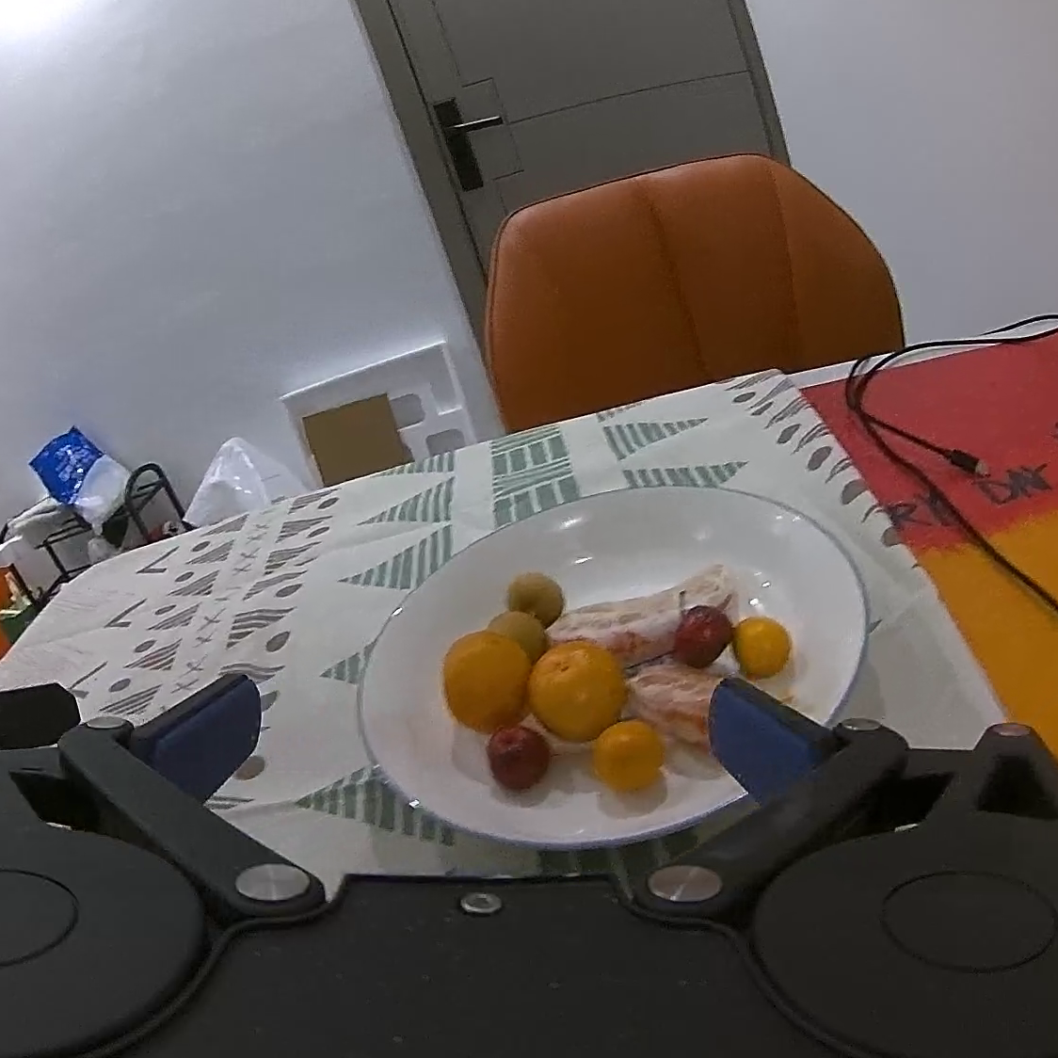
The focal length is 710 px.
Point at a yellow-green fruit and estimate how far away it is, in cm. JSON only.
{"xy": [536, 594], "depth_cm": 32.8}
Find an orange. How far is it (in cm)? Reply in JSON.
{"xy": [578, 691], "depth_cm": 25.6}
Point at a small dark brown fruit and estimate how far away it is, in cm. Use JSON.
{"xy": [520, 755], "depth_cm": 25.2}
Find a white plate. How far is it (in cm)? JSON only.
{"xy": [625, 542], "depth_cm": 34.7}
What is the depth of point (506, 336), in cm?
71.7
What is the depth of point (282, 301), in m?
1.719
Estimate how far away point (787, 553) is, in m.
0.287
